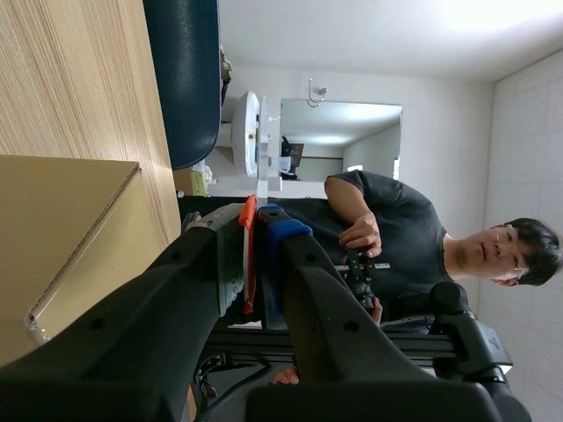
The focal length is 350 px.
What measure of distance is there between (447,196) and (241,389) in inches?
91.76

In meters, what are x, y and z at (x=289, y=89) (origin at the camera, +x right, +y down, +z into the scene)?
(0.021, -0.898, 2.581)

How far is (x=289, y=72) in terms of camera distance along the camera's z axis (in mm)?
2568

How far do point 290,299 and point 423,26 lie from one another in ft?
7.302

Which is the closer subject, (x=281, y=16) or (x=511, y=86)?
(x=281, y=16)

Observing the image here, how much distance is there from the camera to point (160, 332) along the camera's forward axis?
7.0cm

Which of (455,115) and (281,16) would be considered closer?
(281,16)

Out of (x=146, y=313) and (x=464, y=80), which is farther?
(x=464, y=80)

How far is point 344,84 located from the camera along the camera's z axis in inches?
101.48

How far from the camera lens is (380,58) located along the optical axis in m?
2.319

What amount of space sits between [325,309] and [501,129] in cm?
293.6

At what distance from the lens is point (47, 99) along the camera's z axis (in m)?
0.252

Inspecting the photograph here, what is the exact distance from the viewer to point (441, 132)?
2.605 m

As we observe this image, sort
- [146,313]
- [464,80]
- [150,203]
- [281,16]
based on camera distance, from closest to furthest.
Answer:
[146,313] < [150,203] < [281,16] < [464,80]

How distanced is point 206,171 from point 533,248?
1.788 meters

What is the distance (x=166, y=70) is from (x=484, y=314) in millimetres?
2849

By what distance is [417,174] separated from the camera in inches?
103.70

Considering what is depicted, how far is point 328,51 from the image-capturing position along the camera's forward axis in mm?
2259

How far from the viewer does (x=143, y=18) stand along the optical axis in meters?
0.416

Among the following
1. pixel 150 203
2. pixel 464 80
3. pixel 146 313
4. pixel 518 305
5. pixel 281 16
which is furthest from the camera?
pixel 464 80

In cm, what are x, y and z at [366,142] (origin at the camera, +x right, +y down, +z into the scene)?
(68.5, -57.0, 297.5)

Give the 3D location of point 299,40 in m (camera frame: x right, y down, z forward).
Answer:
(0.078, -1.055, 2.137)

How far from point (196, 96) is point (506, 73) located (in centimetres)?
264.9
